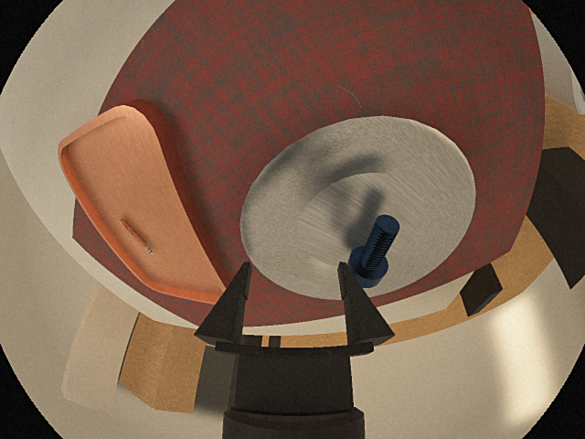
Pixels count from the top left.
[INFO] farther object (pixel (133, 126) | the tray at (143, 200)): The tray at (143, 200).
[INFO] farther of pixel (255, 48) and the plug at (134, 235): The plug at (134, 235).
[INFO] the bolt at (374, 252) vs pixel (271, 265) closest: The bolt at (374, 252).
